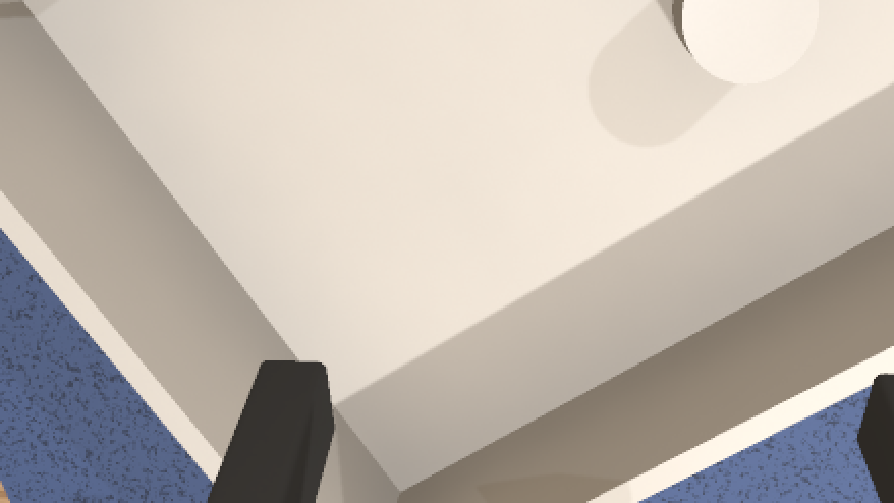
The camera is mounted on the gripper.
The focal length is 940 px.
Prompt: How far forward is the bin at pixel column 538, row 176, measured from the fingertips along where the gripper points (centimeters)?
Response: approximately 11.2 cm

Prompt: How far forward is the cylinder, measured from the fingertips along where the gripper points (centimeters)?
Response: approximately 9.4 cm

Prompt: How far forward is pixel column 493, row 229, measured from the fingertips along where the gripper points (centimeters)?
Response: approximately 10.9 cm

